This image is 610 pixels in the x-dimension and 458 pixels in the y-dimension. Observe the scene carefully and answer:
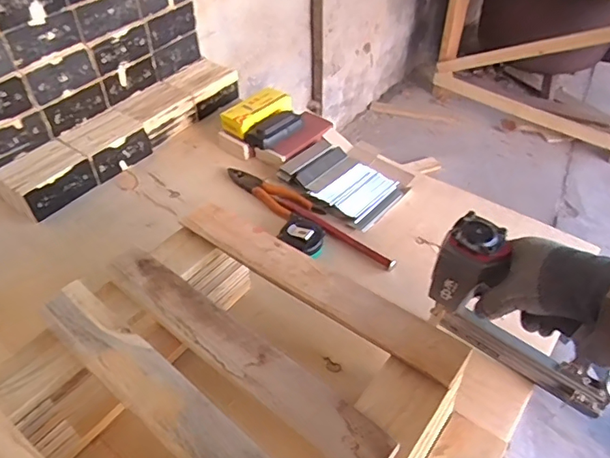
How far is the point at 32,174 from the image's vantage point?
2.543ft

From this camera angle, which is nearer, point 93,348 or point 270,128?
point 93,348

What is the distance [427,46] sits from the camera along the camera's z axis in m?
2.11

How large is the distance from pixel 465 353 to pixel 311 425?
0.16 metres

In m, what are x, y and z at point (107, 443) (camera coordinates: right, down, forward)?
(-0.215, 0.233, 0.532)

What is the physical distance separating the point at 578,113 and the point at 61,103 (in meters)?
1.87

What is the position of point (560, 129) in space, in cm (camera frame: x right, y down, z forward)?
(93.3, -36.4, 182.9)

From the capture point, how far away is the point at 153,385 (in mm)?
427

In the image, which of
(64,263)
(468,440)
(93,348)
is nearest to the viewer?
(93,348)

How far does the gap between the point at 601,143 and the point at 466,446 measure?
62.89 inches

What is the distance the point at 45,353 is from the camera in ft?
1.56

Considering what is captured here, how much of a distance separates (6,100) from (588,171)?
1.73 m

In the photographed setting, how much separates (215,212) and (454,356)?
0.32 metres

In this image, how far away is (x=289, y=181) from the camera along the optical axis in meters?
0.82

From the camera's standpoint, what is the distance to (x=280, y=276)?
528 mm

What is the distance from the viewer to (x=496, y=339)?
0.58m

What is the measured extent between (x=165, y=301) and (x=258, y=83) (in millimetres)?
1090

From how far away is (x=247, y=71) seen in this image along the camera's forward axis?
1.42 m

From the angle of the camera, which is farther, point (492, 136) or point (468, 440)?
point (492, 136)

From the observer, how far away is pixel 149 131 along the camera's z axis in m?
0.89

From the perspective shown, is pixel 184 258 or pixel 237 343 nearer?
pixel 237 343

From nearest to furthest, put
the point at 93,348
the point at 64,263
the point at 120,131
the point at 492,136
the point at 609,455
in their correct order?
1. the point at 93,348
2. the point at 64,263
3. the point at 120,131
4. the point at 609,455
5. the point at 492,136

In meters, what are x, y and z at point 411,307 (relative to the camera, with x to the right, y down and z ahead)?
(0.152, 0.113, 0.704)
